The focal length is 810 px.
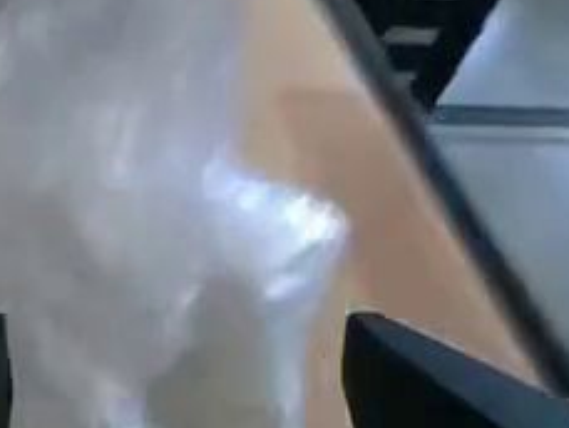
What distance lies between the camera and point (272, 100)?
37.0 centimetres

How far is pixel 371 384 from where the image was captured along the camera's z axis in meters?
0.102

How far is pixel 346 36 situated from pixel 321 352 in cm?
20.4

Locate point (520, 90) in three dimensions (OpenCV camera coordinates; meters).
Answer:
(0.550, -0.297, 2.100)

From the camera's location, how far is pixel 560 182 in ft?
6.107

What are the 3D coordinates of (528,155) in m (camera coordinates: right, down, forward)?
(0.513, -0.127, 1.902)

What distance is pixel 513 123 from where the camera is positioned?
1985 mm

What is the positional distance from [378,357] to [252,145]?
0.251 meters

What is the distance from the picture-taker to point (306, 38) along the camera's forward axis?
1.365 feet

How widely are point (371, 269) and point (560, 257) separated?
1.442 meters

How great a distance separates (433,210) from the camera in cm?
34.9

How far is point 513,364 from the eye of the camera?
0.303 m

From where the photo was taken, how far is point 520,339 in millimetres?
312

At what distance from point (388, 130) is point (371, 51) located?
0.064m

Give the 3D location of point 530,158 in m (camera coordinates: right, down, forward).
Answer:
(0.519, -0.122, 1.904)

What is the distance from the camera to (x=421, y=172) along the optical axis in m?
0.364
